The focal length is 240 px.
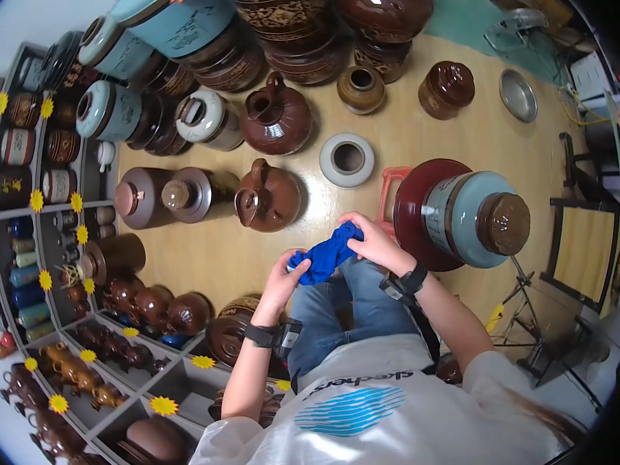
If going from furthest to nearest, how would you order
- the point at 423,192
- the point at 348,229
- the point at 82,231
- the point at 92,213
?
the point at 92,213, the point at 82,231, the point at 423,192, the point at 348,229

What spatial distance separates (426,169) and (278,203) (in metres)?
0.597

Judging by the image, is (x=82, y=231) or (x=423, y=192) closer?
(x=423, y=192)

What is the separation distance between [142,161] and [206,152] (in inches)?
26.71

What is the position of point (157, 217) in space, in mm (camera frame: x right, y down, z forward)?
(-725, -68, 973)

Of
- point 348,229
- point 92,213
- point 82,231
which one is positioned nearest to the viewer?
point 348,229

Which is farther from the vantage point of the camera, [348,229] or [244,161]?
[244,161]

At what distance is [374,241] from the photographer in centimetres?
38.5

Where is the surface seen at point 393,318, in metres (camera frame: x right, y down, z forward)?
(0.190, 0.192, 0.488)

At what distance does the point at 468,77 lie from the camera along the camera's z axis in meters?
0.688

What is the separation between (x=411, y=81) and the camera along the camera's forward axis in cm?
101.9

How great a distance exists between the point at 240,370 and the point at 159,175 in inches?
40.67

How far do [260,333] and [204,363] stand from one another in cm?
99.4

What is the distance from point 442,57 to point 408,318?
1.390 m

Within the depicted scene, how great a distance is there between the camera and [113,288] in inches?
52.69

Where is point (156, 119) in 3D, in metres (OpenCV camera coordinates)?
(-0.737, -0.552, 0.891)

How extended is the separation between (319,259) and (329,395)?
0.775 ft

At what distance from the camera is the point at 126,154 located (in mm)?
1343

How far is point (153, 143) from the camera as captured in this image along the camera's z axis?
96.6cm

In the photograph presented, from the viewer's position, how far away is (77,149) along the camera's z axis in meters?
0.936

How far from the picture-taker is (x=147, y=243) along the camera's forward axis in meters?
1.392

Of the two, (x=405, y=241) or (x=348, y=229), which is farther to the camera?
(x=405, y=241)

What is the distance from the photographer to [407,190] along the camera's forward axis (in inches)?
28.01
